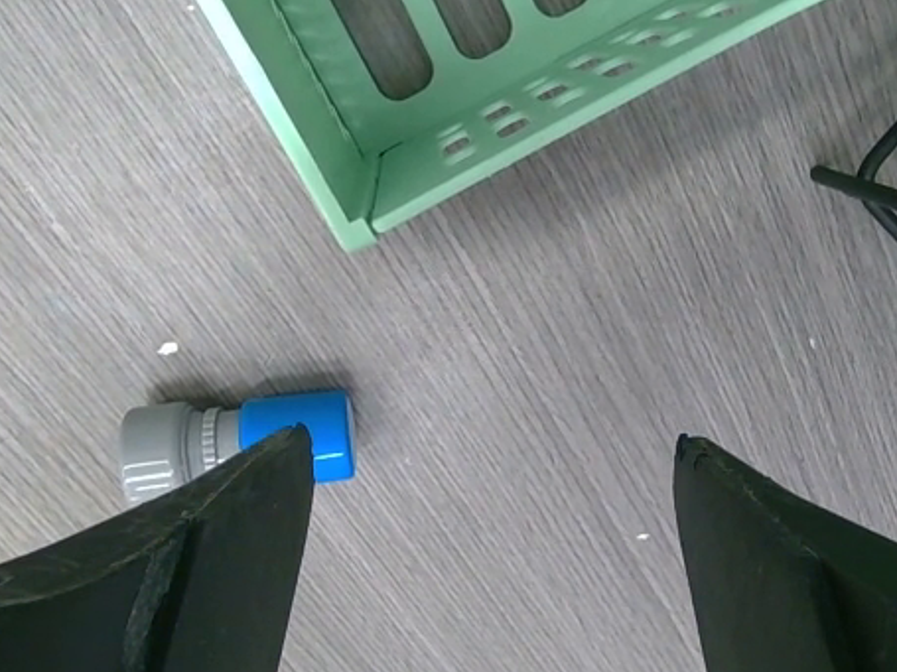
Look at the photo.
The gap between the jaw tips and the grey-capped blue bottle is about 111 millimeters.
